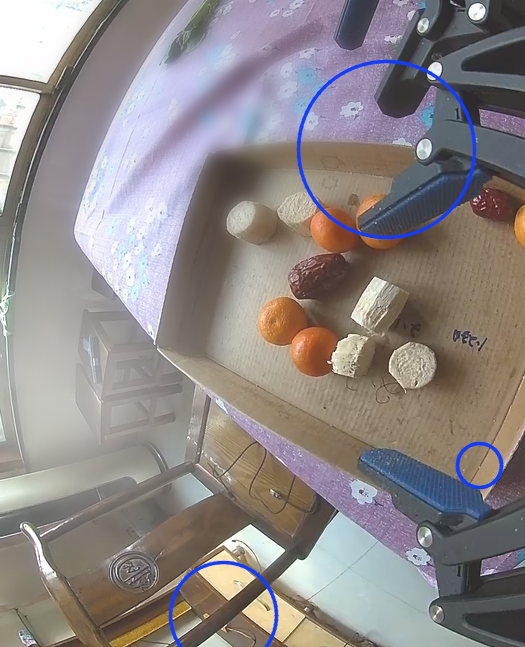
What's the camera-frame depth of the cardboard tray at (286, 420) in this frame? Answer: 21.6 cm
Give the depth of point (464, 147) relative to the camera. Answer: 5.3 cm
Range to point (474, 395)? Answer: 15.6 cm
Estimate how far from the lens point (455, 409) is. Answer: 16.3 cm
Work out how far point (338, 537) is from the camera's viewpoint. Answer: 99.0 cm
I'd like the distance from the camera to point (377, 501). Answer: 19.2 cm
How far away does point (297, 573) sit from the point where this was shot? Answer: 110.6 cm
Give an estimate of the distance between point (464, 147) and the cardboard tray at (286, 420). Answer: 20.3 cm
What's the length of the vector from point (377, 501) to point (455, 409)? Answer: 9.5 cm
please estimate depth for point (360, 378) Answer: 20.4 cm
